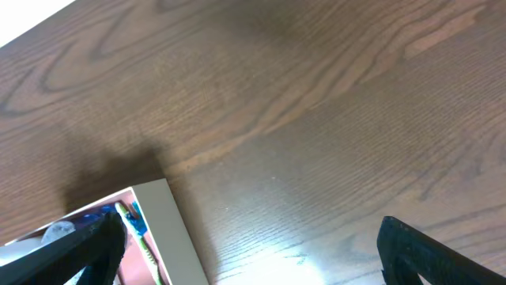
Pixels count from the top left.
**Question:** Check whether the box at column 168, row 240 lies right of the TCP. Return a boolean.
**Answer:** False

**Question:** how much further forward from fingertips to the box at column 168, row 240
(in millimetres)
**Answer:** Roughly 175 millimetres ahead of the tips.

